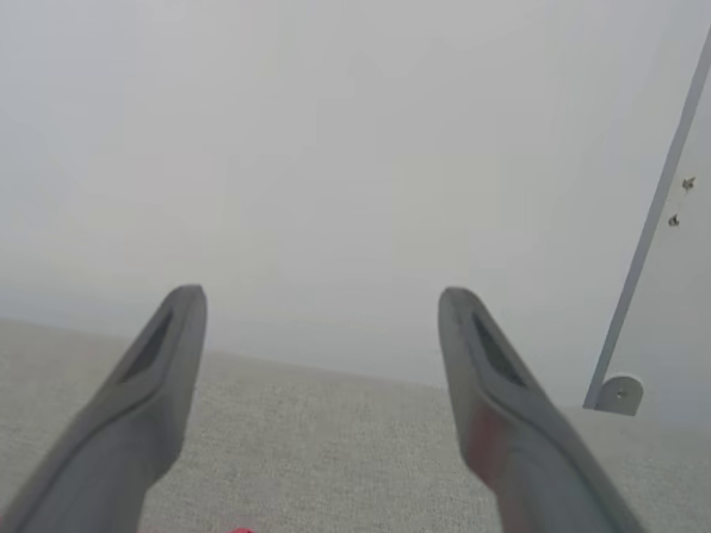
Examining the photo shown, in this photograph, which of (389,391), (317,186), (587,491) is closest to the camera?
(587,491)

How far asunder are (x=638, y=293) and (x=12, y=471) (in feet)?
1.881

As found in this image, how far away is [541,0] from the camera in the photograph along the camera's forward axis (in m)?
0.470

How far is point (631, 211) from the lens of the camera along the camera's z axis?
55.1 centimetres

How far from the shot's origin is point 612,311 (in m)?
0.593

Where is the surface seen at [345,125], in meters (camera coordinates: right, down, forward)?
(-0.009, -0.123, 0.513)

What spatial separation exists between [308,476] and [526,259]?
328mm

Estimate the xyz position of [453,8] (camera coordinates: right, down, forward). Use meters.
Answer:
(0.081, -0.210, 0.472)

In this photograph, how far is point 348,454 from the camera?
34.5 centimetres

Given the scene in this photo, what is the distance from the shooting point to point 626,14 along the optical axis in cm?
47.5

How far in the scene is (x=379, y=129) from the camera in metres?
0.515

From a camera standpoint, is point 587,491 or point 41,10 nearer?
point 587,491

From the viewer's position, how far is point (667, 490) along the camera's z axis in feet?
1.206

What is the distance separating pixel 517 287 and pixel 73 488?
54.6cm

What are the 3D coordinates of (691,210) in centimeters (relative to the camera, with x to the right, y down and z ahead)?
(32.5, -5.5, 59.1)

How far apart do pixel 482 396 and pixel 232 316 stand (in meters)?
0.527

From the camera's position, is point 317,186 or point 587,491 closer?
point 587,491

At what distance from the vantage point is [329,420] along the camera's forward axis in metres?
0.372

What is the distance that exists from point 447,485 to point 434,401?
0.079 m

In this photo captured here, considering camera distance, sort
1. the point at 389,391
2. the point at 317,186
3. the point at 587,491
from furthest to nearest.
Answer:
the point at 317,186 → the point at 389,391 → the point at 587,491

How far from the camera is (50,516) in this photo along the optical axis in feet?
0.210

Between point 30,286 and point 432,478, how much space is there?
44.6cm

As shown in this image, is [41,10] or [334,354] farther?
[334,354]
